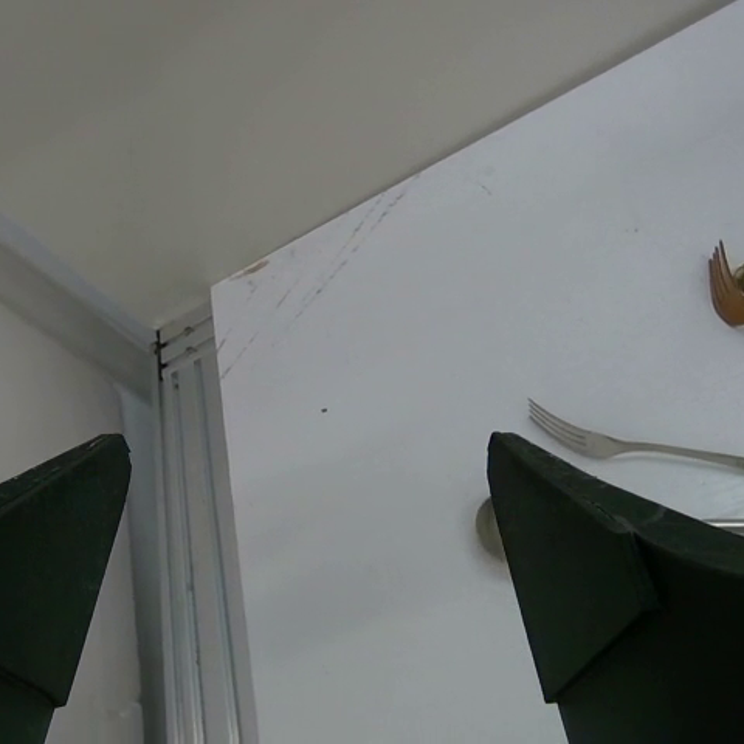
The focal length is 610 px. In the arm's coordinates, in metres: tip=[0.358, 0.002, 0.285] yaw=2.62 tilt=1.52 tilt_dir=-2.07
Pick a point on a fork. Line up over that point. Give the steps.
Fork: at (595, 445)
Spot straight below the gripper: (535, 654)
Gap right in the image ~ 0.064 m
Gap up in the image ~ 0.116 m
Image right, in the arm's axes = (cos(yaw), sin(yaw)) = (cos(2.62), sin(2.62)) = (-0.867, 0.498)
Image up, in the arm's axes = (-sin(yaw), cos(yaw)) = (-0.498, -0.867)
Move = gap right * image right + gap up * image up = 0.064 * (-0.867, 0.498) + 0.116 * (-0.498, -0.867) = (-0.113, -0.069) m
New position = tip + move = (0.358, 0.002) + (-0.113, -0.069) = (0.245, -0.067) m
Distance to move = sqrt((-0.113)**2 + (-0.069)**2) = 0.132 m
Lined up before moving (within 0.02 m)? 0.132 >= 0.02, so no
